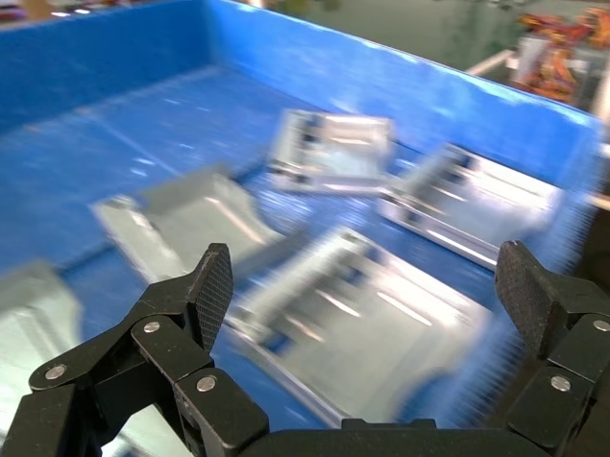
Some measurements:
### depth check: pixel (449,245) vs pixel (85,376), which is farther
Seen from the camera, of pixel (449,245) and pixel (85,376) the further one is pixel (449,245).

### From where this photo was taken, how far away is the plate at (363,305)?
The image puts the plate at (363,305) at a depth of 272 mm.

### depth of pixel (483,258)
Measured from the camera, pixel (483,258) is 297 mm away.

### In this picture, how far from the camera is pixel (22,327)?
The distance from the camera to pixel (22,327) comes out to 266 mm.

### please estimate depth for pixel (582,268)
The camera sees pixel (582,268) at a depth of 1157 mm.

### Measure the straight-line distance from pixel (430,384) to the plate at (363,305).
A straight line from pixel (430,384) to the plate at (363,305) would be 65 mm long.

